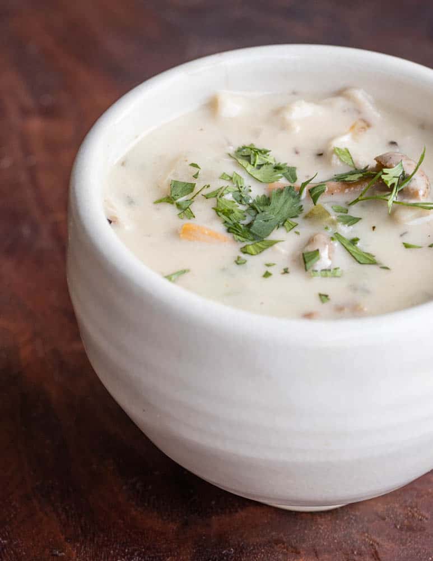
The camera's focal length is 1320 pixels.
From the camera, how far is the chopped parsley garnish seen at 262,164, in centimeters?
Maybe 37.9 cm.
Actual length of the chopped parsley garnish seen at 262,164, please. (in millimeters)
19 mm end to end.
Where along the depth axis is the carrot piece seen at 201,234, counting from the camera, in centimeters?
About 35.3 cm from the camera.
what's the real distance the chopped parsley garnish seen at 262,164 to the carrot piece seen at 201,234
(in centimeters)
Approximately 3.8 cm.
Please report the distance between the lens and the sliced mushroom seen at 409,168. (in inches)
14.6 in or so.
